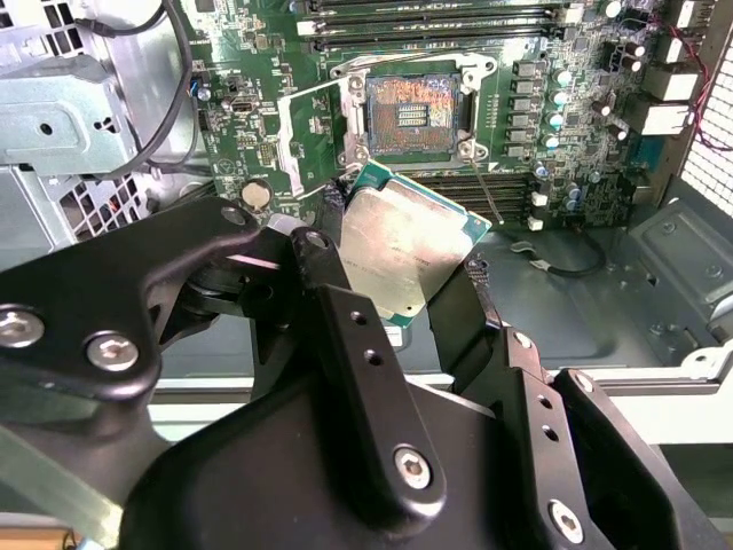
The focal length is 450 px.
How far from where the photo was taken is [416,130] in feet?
0.984

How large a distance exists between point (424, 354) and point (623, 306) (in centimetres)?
12.8

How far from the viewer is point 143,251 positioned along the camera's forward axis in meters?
0.082

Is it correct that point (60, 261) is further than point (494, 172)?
No

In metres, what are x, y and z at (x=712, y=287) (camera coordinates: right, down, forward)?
(0.175, 0.007, 0.226)

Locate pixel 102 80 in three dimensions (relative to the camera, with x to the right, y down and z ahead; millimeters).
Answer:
(-127, -93, 217)

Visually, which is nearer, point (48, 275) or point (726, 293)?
point (48, 275)

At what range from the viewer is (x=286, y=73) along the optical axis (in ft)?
0.932

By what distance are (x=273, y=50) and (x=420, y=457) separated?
0.274 meters

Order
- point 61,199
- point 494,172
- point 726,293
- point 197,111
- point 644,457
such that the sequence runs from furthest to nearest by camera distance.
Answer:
point 494,172, point 197,111, point 61,199, point 726,293, point 644,457

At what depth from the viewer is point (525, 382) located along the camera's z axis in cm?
9.9

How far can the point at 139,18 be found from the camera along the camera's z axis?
278mm

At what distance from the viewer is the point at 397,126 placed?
0.298 m

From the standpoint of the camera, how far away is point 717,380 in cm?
22.3

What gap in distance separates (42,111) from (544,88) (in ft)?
0.924

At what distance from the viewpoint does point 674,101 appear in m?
0.263

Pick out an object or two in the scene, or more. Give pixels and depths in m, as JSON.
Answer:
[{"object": "motherboard", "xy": [550, 69], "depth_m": 0.278}, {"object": "cpu cover", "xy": [285, 138], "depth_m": 0.255}]

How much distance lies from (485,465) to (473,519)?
1.3 cm
